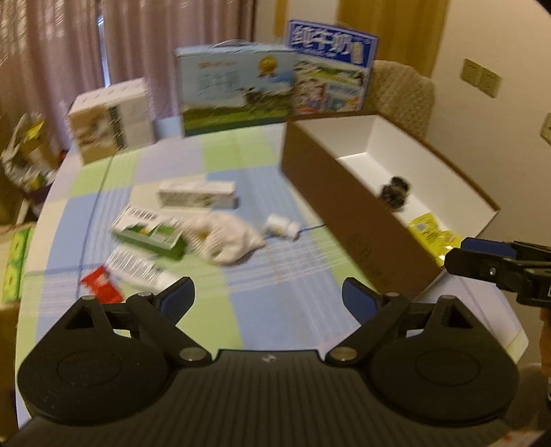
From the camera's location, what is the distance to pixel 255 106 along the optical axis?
0.576 meters

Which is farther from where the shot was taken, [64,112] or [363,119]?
[64,112]

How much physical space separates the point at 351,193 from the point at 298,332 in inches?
7.37

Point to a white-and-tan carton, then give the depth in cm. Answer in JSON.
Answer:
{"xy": [114, 119], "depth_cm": 43.4}

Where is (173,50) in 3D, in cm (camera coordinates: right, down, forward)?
(-53.0, -93.4, 113.1)

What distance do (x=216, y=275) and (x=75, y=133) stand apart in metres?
0.425

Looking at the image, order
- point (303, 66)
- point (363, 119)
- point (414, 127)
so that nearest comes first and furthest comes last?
1. point (363, 119)
2. point (303, 66)
3. point (414, 127)

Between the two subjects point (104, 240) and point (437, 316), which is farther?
point (104, 240)

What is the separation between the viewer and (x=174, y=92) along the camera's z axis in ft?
4.267

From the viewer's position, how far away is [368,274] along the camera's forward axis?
13.10 inches

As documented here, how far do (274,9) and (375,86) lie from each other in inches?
21.93

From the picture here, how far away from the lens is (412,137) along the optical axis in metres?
0.448

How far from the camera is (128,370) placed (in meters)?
0.048

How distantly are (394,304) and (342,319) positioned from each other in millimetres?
235

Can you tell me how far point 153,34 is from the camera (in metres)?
1.001

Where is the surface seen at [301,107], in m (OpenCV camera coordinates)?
(0.090, -0.308, 0.661)

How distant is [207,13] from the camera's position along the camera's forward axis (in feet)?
3.285

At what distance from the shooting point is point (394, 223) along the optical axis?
0.266 m
